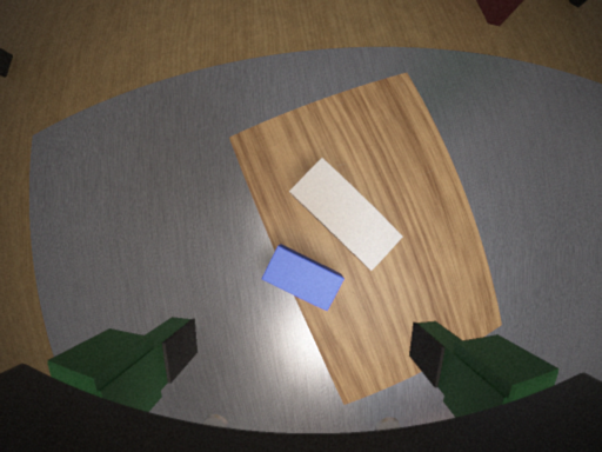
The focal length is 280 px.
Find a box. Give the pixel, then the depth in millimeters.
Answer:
(302, 277), 235 millimeters

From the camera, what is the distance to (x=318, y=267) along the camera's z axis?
0.769 ft

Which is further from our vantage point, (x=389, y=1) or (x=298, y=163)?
(x=389, y=1)

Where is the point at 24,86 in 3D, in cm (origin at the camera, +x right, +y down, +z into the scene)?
(-172.9, -87.0, 100.1)

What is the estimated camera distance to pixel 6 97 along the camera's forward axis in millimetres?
1007

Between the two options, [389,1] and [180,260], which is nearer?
[180,260]

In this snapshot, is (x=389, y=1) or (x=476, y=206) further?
(x=389, y=1)

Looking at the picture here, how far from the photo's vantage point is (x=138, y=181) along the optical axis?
27.0cm

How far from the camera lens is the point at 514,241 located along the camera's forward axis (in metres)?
0.258

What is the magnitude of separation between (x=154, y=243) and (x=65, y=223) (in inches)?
5.83

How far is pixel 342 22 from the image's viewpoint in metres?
0.950

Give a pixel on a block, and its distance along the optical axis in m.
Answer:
[346, 213], 0.235 m

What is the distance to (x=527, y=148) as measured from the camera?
25.8cm

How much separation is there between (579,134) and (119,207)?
0.618 m

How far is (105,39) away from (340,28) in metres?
1.173

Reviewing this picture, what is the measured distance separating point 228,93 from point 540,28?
6.146 ft

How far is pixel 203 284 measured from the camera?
0.267 meters

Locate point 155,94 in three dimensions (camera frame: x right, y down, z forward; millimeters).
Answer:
(-165, -149, 270)

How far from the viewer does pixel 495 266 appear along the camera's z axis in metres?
0.259
